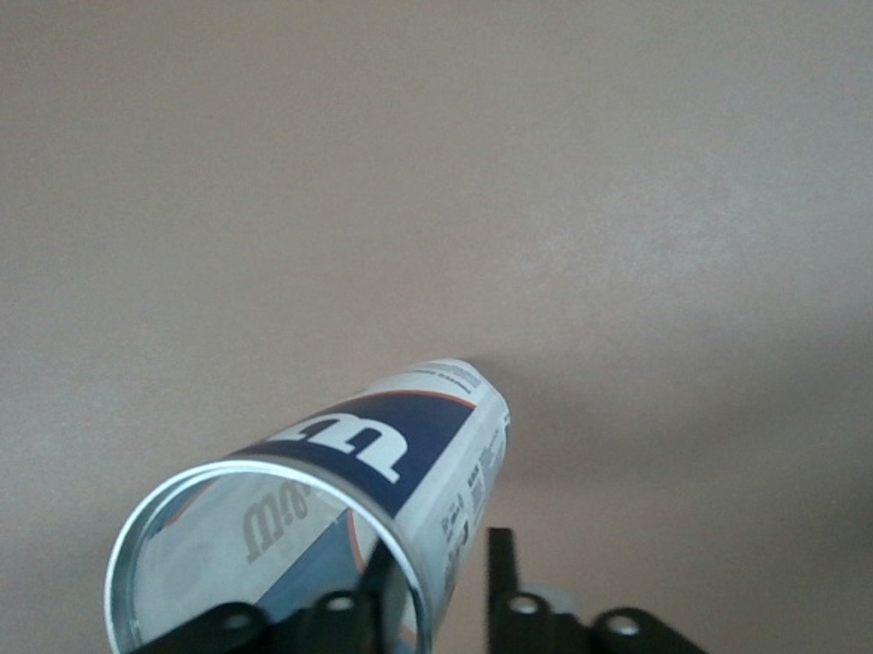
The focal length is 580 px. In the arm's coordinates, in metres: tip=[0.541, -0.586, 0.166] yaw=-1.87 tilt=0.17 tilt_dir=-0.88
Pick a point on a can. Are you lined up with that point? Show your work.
Can: at (273, 526)
Where the gripper would land: (445, 583)
Error right in the image ≈ -0.055 m
Error up in the image ≈ 0.012 m
Image right, in the arm's axes = (cos(yaw), sin(yaw)) = (cos(-1.87), sin(-1.87)) = (-0.295, -0.956)
Image up, in the arm's axes = (-sin(yaw), cos(yaw)) = (0.956, -0.295)
Move = error right × image right + error up × image up = -0.055 × (-0.295, -0.956) + 0.012 × (0.956, -0.295) = (0.028, 0.049) m
Goal = tip + move = (0.541, -0.586) + (0.028, 0.049) = (0.569, -0.537) m
Distance to move = √(0.028² + 0.049²) = 0.056 m
Lined up (within 0.02 m)? 0.056 ≥ 0.02, so no
